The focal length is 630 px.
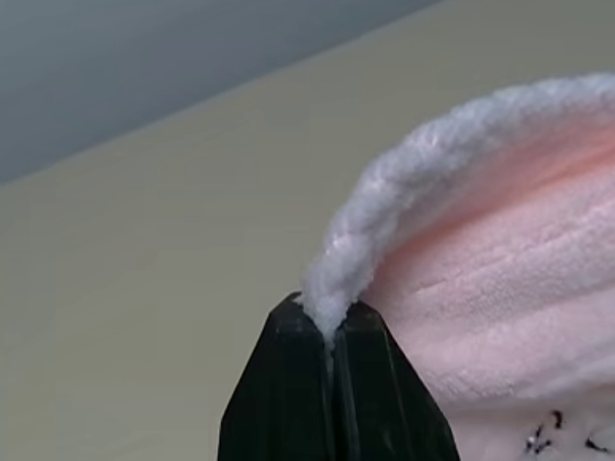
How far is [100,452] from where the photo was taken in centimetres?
40.4

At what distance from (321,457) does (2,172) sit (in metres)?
1.438

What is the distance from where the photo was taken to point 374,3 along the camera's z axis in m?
1.249

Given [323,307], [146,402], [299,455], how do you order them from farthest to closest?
[146,402] > [323,307] > [299,455]

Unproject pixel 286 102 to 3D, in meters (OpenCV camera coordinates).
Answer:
(-0.029, -0.163, 0.813)

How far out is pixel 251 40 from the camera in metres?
1.262

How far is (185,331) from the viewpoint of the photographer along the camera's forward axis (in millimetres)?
485

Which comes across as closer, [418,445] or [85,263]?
[418,445]

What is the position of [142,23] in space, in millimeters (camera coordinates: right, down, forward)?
(-329, -409, 1229)

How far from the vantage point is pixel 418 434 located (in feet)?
0.263

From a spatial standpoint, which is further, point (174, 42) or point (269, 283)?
point (174, 42)

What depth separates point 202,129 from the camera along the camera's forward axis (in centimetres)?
84.3

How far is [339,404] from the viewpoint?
8.6cm

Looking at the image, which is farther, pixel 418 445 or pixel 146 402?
pixel 146 402

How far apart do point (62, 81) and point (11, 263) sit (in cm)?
68.3

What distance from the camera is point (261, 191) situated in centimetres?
63.4

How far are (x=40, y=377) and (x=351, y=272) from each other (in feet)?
1.541

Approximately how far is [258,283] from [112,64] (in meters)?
0.917

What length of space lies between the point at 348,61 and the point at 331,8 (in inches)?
16.99

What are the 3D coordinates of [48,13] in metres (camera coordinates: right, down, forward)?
(-0.512, -0.428, 1.209)

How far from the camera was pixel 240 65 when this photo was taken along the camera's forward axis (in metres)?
1.282

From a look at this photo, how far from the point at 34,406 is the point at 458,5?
75.1cm

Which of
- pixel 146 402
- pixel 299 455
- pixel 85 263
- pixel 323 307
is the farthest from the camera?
pixel 85 263
